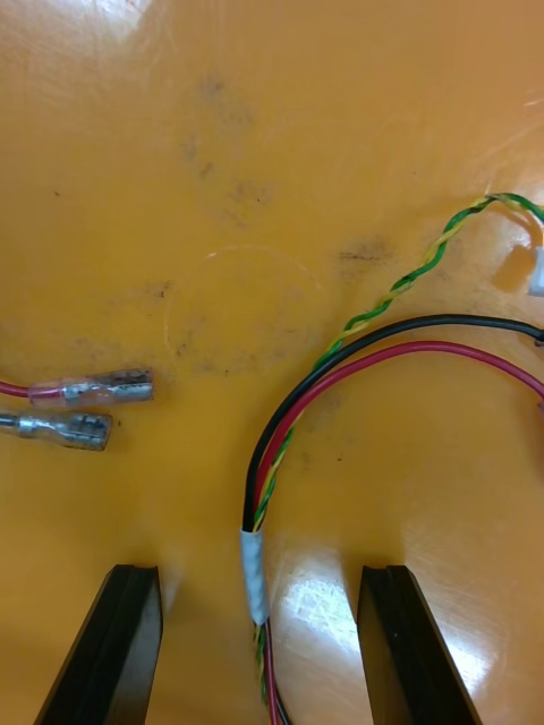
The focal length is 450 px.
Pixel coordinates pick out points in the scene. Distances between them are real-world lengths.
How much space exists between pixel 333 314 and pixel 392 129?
33mm

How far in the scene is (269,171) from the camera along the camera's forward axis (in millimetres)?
79

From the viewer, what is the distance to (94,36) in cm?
7.3

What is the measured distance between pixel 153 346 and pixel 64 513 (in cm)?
4.3

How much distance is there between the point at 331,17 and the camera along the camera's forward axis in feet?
0.238

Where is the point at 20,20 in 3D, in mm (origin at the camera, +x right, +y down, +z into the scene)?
(-40, -56, 73)

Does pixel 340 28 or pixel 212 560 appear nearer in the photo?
pixel 340 28

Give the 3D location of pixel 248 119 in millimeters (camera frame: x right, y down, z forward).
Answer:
(-2, -42, 76)

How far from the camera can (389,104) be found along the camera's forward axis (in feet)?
0.249

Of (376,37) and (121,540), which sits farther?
(121,540)

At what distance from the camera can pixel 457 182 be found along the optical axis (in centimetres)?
7.9

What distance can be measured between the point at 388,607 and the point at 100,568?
0.205 feet

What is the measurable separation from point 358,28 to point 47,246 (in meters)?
0.066

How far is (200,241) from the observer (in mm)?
82

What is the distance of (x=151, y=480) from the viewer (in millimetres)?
94

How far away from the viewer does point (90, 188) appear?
7.9 centimetres

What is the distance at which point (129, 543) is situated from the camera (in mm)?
98

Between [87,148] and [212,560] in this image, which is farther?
[212,560]

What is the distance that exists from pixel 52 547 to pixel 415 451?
0.268 ft

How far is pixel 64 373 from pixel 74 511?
0.102ft

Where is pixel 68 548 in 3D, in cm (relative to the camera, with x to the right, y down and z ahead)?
(-4.3, 4.1, 9.9)
